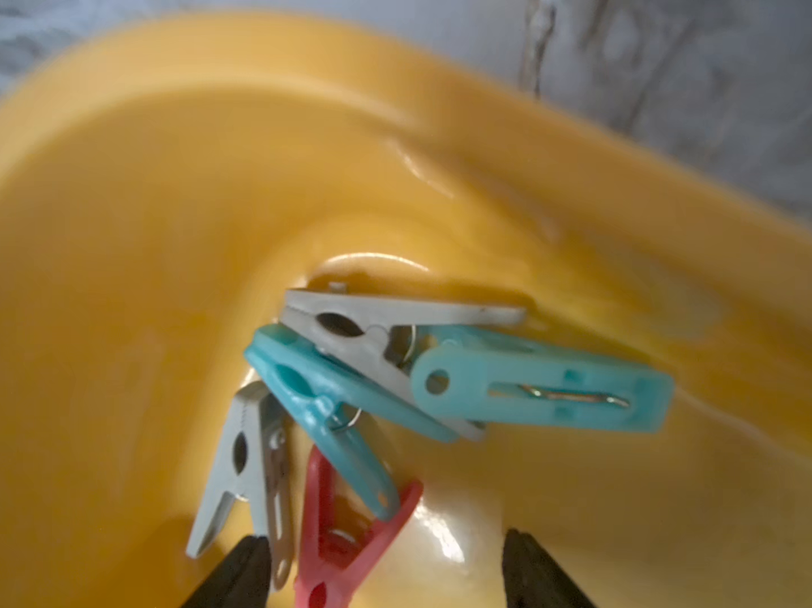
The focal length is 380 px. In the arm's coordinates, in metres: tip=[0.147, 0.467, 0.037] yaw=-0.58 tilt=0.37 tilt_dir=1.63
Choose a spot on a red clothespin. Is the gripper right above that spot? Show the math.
Red clothespin: pixel (337, 561)
Going straight down, the gripper lands at: (396, 536)
Gap right in the image ≈ -0.015 m
Gap up in the image ≈ -0.006 m
Image right, in the arm's axes = (cos(yaw), sin(yaw)) = (cos(-0.58), sin(-0.58)) = (0.836, -0.548)
Image up, in the arm's axes = (-sin(yaw), cos(yaw)) = (0.548, 0.836)
Move = gap right · image right + gap up · image up = -0.015 · (0.836, -0.548) + (-0.006) · (0.548, 0.836) = (-0.016, 0.003) m
Goal = tip + move = (0.147, 0.467) + (-0.016, 0.003) = (0.131, 0.470) m
Distance to move = √((-0.016)² + 0.003²) = 0.016 m
Lined up (within 0.02 m)? 0.016 < 0.02, so yes
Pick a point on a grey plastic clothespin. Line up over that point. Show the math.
Grey plastic clothespin: pixel (247, 474)
Going straight down, the gripper lands at: (396, 536)
Gap right in the image ≈ -0.040 m
Gap up in the image ≈ 0.015 m
Image right, in the arm's axes = (cos(yaw), sin(yaw)) = (cos(-0.58), sin(-0.58)) = (0.836, -0.548)
Image up, in the arm's axes = (-sin(yaw), cos(yaw)) = (0.548, 0.836)
Move = gap right · image right + gap up · image up = -0.040 · (0.836, -0.548) + 0.015 · (0.548, 0.836) = (-0.025, 0.034) m
Goal = tip + move = (0.147, 0.467) + (-0.025, 0.034) = (0.122, 0.501) m
Distance to move = √((-0.025)² + 0.034²) = 0.042 m
Lined up to begin with (within 0.02 m)? 0.042 ≥ 0.02, so no
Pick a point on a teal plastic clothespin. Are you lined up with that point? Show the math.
Teal plastic clothespin: pixel (488, 375)
Going straight down, the gripper lands at: (396, 536)
Gap right in the image ≈ 0.022 m
Gap up in the image ≈ 0.045 m
Image right, in the arm's axes = (cos(yaw), sin(yaw)) = (cos(-0.58), sin(-0.58)) = (0.836, -0.548)
Image up, in the arm's axes = (-sin(yaw), cos(yaw)) = (0.548, 0.836)
Move = gap right · image right + gap up · image up = 0.022 · (0.836, -0.548) + 0.045 · (0.548, 0.836) = (0.043, 0.026) m
Goal = tip + move = (0.147, 0.467) + (0.043, 0.026) = (0.190, 0.493) m
Distance to move = √(0.043² + 0.026²) = 0.050 m
Lined up (within 0.02 m)? 0.050 ≥ 0.02, so no
